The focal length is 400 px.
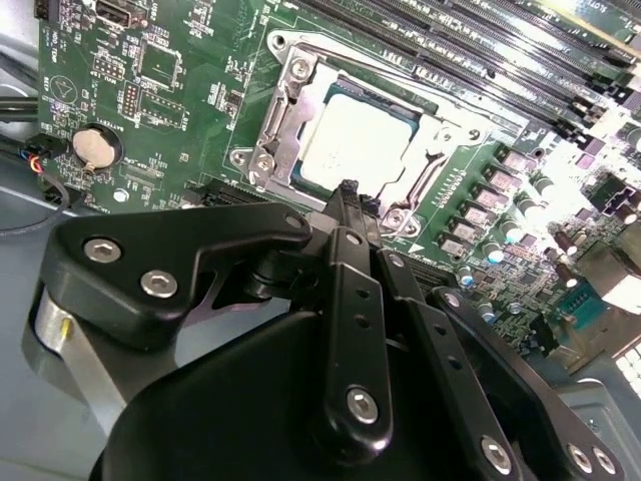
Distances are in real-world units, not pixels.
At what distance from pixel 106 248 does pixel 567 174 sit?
0.20m

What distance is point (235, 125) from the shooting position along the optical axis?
7.25 inches

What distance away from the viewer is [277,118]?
0.573 feet

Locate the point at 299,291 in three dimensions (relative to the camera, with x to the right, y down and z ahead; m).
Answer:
(-0.005, 0.015, 0.111)

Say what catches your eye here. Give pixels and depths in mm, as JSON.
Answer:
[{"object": "cover", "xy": [282, 104], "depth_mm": 170}, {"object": "chip", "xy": [356, 139], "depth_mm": 175}]

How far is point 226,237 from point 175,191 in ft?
0.42

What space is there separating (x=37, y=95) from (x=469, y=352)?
0.23m

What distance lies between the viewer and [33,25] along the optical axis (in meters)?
0.18

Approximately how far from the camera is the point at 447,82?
0.543 feet

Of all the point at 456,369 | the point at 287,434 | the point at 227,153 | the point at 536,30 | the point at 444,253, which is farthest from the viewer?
the point at 444,253

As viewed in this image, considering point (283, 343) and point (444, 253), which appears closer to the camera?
point (283, 343)

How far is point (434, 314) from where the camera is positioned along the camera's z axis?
0.10 meters

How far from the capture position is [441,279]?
0.22 meters

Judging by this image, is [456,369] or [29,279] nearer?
[456,369]

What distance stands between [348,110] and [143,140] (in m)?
0.10

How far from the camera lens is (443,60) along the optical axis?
0.16 meters

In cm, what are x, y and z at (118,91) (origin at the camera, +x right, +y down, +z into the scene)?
(-9.1, -6.7, 17.9)

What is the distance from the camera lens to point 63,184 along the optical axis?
0.21 metres
